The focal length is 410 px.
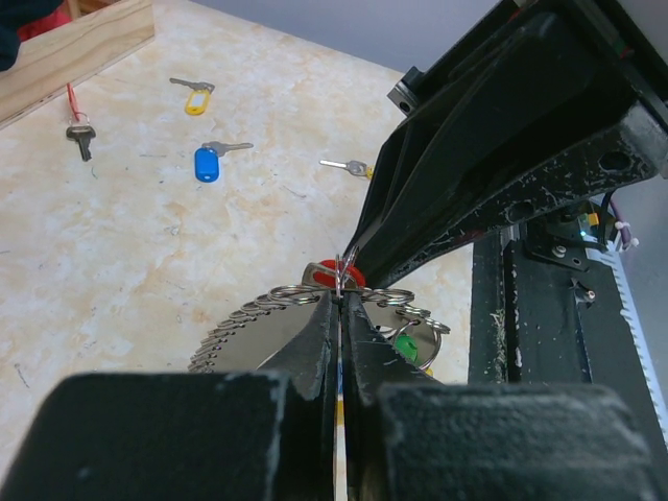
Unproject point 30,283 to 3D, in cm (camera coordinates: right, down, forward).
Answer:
(-21.8, 2.3, 28.5)

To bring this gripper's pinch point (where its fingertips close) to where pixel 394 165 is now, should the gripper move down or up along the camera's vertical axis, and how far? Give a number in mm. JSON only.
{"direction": "up", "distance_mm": 58}

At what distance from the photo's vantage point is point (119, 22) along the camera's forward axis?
0.473 m

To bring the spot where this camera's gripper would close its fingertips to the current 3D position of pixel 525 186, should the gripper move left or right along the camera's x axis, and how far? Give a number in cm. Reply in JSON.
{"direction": "right", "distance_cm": 6.1}

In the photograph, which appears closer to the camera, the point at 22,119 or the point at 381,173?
the point at 381,173

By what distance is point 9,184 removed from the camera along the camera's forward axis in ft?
1.102

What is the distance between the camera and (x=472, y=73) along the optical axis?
0.135 meters

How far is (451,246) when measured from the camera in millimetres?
156

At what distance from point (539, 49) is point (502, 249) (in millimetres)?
359

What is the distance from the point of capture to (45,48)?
0.392 metres

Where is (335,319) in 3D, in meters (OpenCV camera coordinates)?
(-0.001, 0.020, 0.119)

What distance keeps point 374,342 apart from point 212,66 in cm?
53.7

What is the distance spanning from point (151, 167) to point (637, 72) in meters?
0.379

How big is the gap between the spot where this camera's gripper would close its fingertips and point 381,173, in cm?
7.2

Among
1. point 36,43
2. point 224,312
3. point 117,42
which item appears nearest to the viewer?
point 224,312

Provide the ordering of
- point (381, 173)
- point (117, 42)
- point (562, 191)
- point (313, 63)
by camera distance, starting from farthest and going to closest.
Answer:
1. point (313, 63)
2. point (117, 42)
3. point (381, 173)
4. point (562, 191)

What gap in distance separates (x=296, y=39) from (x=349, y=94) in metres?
0.165

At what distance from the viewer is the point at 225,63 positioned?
0.544 metres

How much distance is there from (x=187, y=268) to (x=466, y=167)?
0.249 metres

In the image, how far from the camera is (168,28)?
57.1 cm

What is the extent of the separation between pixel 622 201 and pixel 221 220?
1.645 feet

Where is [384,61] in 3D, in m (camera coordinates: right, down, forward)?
(0.077, -0.323, 0.690)

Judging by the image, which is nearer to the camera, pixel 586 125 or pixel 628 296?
pixel 586 125

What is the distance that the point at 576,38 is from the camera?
4.24 inches

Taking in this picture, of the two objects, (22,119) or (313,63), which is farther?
(313,63)

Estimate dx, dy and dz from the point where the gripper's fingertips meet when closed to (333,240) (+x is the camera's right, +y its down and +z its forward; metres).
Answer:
(-0.006, -0.029, 0.228)

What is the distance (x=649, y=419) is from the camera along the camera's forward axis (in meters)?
0.317
